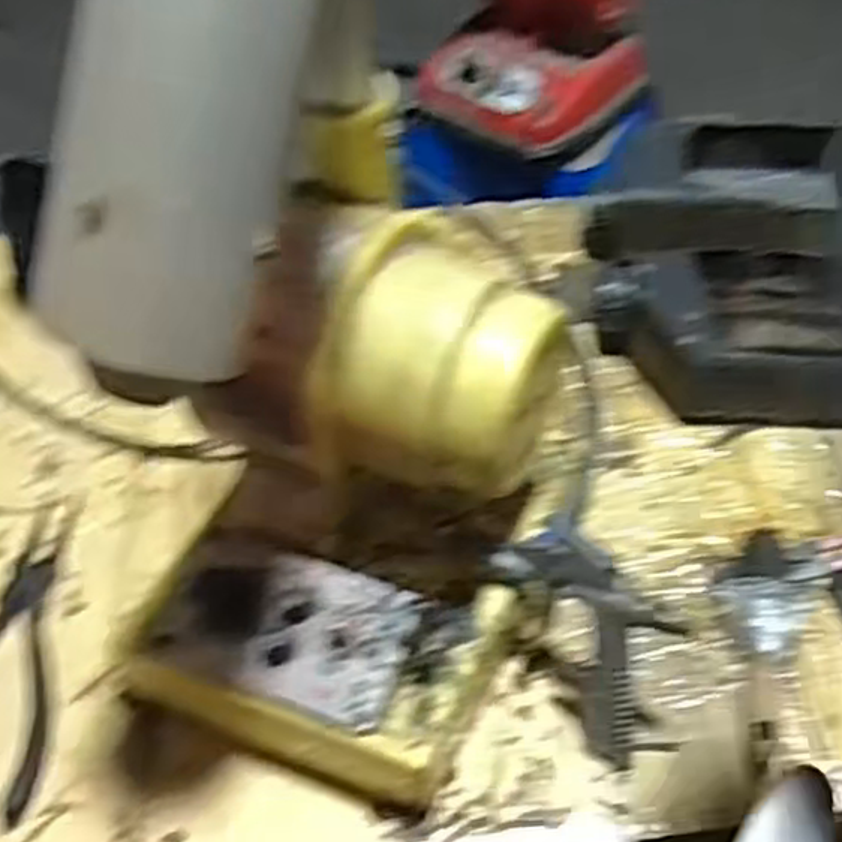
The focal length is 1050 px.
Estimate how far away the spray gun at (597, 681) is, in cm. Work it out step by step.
Opposite edges: (505, 544), (629, 766)
Actual span ≈ 12.7 cm
Span in the image = √((629 − 505)² + (766 − 544)²) = 254 px
Distance = focal length × actual span ÷ span in the image = 1050 × 12.7 ÷ 254 = 52.5 cm
